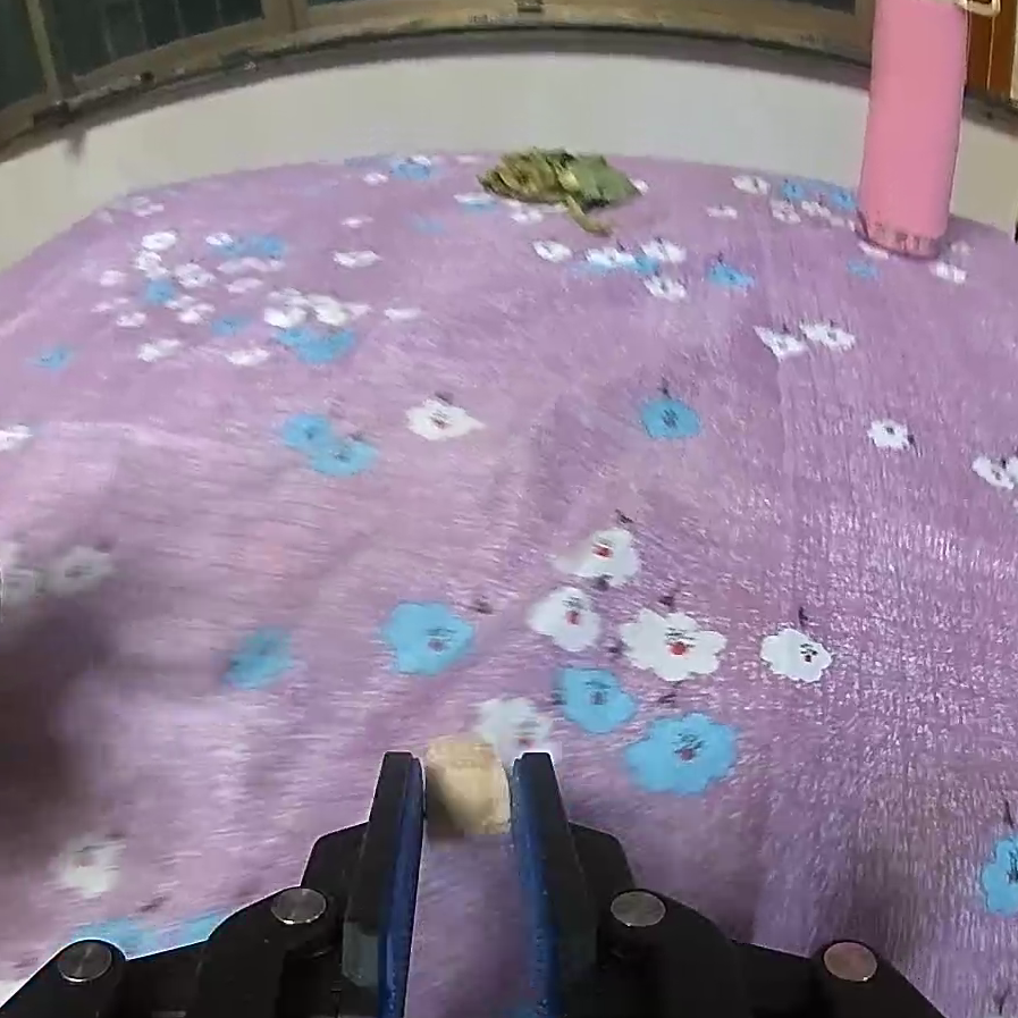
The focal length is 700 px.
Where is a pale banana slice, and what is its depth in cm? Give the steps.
Location: (467, 799)
Endpoints: (459, 736), (475, 834)
Size in the image = sqrt((475 - 459)^2 + (834 - 736)^2) = 99 px
True size ≈ 1.8 cm
Depth = focal length * true size / size in the image = 700 * 1.8 / 99 = 12.7 cm
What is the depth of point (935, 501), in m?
0.200
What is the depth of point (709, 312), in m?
0.293
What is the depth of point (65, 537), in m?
0.226
